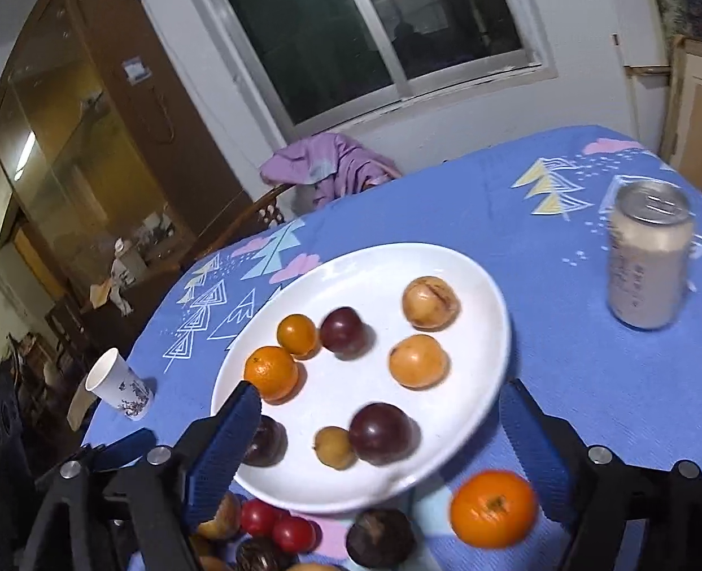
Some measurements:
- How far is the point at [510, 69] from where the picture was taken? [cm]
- Roughly 103.9 cm from the viewpoint.
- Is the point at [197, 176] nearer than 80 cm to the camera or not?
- no
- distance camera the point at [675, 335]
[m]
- 0.159 m from the camera.
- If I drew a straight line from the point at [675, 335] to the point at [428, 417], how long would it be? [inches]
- roughly 7.4 in
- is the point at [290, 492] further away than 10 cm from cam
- yes
